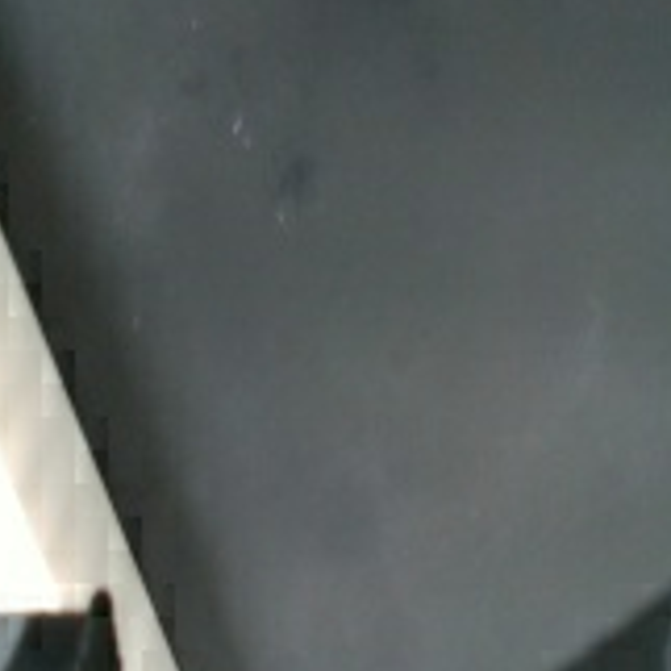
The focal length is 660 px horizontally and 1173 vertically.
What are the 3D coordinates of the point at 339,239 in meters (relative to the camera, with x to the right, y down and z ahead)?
(0.001, -0.013, 0.157)

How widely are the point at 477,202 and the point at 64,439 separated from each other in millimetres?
102

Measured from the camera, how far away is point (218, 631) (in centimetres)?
17.8

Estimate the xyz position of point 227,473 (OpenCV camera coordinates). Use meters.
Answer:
(-0.028, 0.020, 0.169)

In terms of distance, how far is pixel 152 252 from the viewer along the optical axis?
15.7 cm

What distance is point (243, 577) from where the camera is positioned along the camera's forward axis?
6.89 inches

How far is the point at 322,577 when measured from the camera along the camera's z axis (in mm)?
175

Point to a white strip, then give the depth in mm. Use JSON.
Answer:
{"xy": [2, 352], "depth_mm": 143}

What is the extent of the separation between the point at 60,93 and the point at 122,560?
6.5 cm

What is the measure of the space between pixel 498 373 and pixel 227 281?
0.068 metres

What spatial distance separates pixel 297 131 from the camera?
152 millimetres

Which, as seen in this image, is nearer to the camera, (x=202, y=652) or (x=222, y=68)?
(x=222, y=68)

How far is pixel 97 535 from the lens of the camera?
16.0 cm

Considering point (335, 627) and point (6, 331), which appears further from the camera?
point (335, 627)

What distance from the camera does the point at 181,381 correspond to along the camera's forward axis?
0.538 ft

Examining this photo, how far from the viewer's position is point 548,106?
5.98 inches
